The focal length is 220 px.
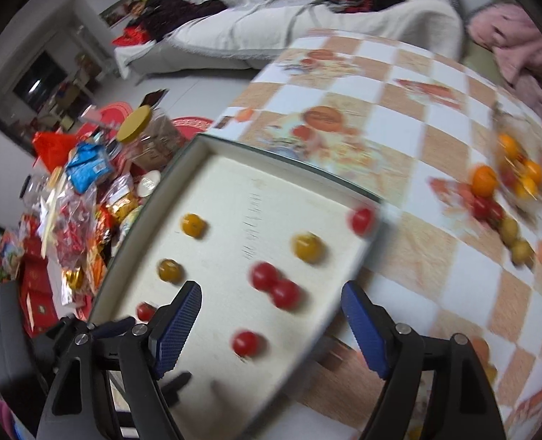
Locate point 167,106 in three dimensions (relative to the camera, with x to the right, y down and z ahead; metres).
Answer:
(-0.798, -0.884, 1.423)

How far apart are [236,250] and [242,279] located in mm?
27

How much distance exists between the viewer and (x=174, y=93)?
1.477m

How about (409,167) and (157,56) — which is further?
(157,56)

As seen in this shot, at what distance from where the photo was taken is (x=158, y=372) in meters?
0.058

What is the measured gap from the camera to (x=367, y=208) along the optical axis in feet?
0.554

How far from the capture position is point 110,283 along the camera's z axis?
0.663 feet

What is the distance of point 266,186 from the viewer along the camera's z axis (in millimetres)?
218

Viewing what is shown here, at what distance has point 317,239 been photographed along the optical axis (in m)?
0.167

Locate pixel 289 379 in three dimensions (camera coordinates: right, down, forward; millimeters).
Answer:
(15, 132, 149)

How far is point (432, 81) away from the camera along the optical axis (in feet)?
0.725

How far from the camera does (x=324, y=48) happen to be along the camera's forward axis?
0.302 meters

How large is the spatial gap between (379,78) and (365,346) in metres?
0.330

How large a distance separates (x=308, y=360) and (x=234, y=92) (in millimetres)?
1428

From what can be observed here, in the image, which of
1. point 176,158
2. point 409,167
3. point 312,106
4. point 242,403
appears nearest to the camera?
point 242,403

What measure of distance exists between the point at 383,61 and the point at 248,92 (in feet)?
0.742

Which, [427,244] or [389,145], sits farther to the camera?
[389,145]

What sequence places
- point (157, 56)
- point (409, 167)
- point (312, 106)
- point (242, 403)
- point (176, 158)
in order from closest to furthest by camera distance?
point (242, 403)
point (409, 167)
point (176, 158)
point (312, 106)
point (157, 56)

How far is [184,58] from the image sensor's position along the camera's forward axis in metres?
1.154

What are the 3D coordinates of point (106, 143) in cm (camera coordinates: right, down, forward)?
(-51.9, -24.7, 53.1)

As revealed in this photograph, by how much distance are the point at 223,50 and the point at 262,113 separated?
102.6 centimetres

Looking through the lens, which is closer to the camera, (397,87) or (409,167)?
(409,167)

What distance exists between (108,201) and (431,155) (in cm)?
65.3
